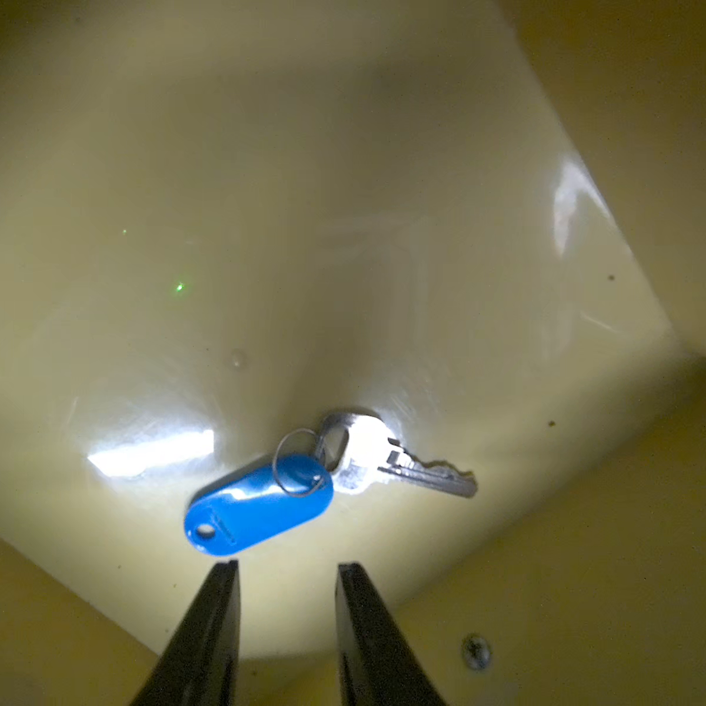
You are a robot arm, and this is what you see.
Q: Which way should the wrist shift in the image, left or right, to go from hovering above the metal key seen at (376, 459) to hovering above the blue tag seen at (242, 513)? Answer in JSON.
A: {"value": "left"}
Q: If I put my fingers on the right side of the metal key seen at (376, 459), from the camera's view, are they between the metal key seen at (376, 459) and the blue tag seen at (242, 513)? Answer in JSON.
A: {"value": "no"}
